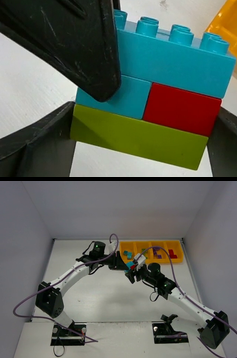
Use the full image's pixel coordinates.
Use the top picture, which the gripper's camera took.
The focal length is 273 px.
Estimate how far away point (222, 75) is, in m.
0.12
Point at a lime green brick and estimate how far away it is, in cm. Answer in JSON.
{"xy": [139, 138], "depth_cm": 12.7}
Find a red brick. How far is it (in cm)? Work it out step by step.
Location: (182, 107)
Opposite edges: (147, 101), (215, 118)
Size in the image = sqrt((215 - 147)^2 + (118 - 101)^2) = 70 px
Physical size: about 3.2 cm
Depth = focal length * physical size / size in the image = 273 * 3.2 / 70 = 12.5 cm
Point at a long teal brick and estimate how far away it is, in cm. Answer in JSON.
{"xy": [177, 61], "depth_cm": 11.6}
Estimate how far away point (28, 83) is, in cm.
37.8
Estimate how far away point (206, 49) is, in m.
0.12
